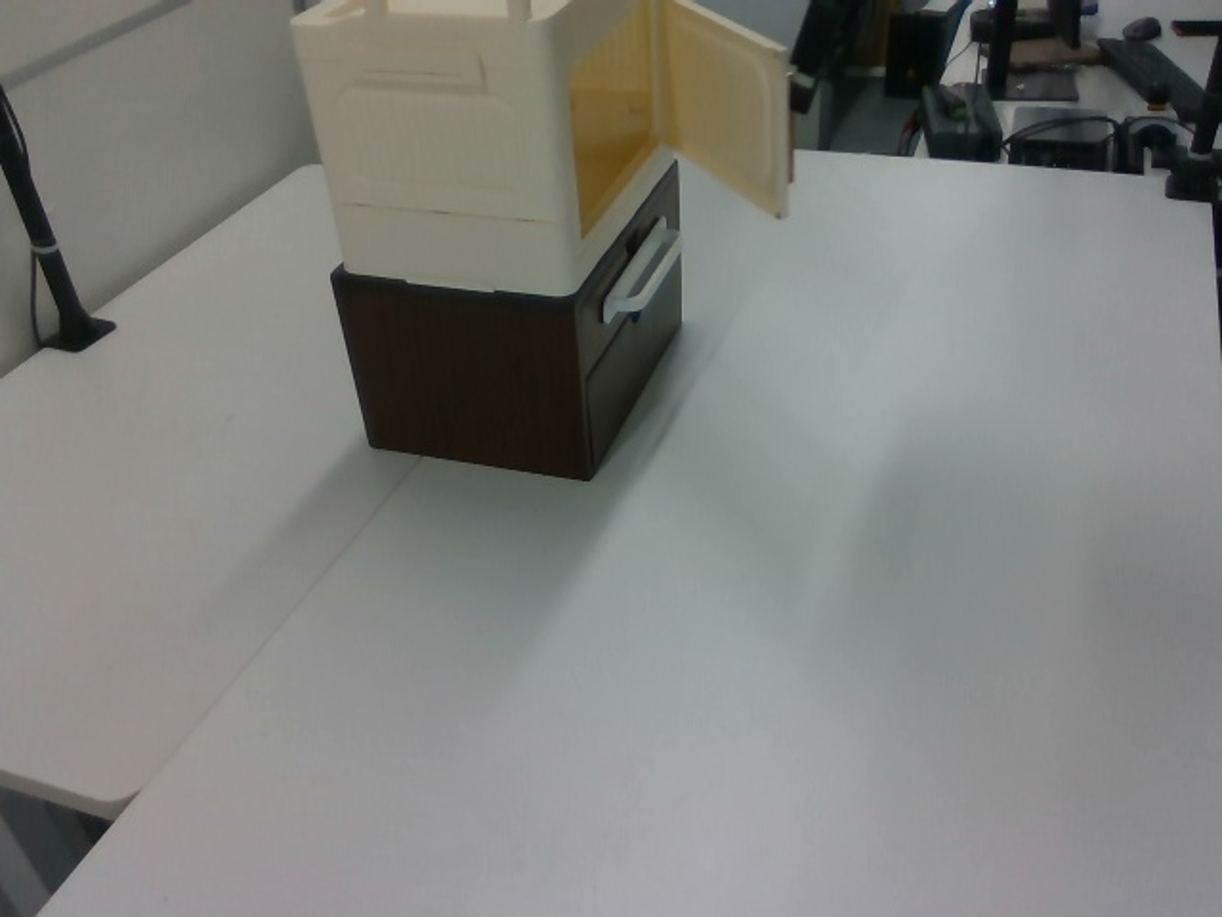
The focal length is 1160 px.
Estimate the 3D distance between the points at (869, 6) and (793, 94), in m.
0.098
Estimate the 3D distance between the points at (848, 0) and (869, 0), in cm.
4.7
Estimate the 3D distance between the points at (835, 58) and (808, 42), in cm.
9.7
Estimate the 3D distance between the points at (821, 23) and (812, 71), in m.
0.039
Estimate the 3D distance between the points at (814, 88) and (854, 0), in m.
0.077
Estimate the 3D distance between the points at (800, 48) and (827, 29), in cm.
2.7
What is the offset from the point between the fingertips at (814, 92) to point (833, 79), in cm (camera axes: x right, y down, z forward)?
2.3, -2.2, 2.9
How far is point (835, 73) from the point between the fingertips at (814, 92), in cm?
4.4
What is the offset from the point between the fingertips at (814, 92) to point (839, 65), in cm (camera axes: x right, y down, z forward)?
2.7, -3.1, 2.0
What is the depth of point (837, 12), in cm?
94.7
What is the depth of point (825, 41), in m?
0.961
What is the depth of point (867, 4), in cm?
100.7
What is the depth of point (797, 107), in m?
1.027
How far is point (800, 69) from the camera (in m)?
0.997
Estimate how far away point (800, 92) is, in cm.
101.1
